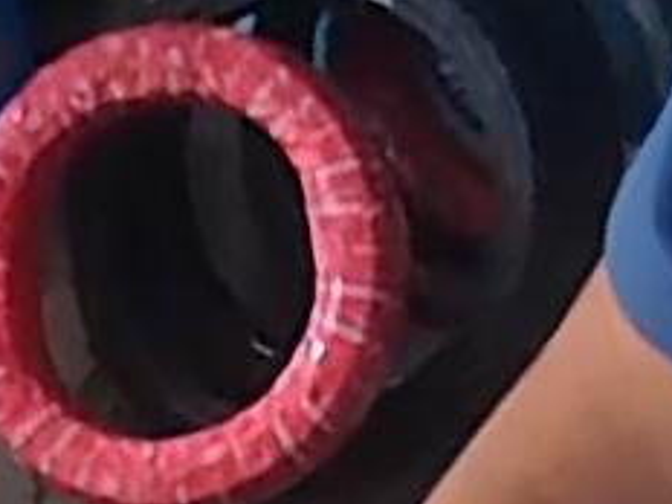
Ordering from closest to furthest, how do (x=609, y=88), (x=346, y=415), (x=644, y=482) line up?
(x=644, y=482)
(x=346, y=415)
(x=609, y=88)

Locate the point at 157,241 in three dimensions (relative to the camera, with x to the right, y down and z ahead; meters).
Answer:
(-0.194, -0.011, 1.951)

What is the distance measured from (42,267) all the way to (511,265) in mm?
487

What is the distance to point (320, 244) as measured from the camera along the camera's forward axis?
1728mm

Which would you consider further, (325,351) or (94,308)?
(94,308)

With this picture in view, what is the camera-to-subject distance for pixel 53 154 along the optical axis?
1.838m

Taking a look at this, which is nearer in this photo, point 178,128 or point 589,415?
point 589,415

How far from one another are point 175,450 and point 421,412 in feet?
0.791

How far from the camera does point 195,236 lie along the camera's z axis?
1.978 meters

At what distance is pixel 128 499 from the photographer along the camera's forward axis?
5.800ft

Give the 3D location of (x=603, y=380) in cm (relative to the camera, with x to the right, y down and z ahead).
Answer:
(6.3, 3.1, 43.3)

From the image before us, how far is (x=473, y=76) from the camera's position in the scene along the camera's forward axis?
172.0cm

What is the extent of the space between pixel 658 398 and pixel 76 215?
59.39 inches

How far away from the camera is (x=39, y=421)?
1811 millimetres

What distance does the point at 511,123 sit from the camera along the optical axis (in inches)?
67.04

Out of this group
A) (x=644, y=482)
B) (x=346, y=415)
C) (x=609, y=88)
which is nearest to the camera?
(x=644, y=482)

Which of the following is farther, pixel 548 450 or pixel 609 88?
pixel 609 88

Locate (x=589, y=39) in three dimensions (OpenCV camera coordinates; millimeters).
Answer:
(254, -215, 1848)

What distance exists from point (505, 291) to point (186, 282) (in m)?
0.371

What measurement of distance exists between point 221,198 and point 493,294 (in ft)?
1.140

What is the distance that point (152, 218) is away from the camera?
1.940 m

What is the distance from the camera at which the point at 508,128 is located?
5.593ft

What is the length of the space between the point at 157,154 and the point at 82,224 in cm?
11.2
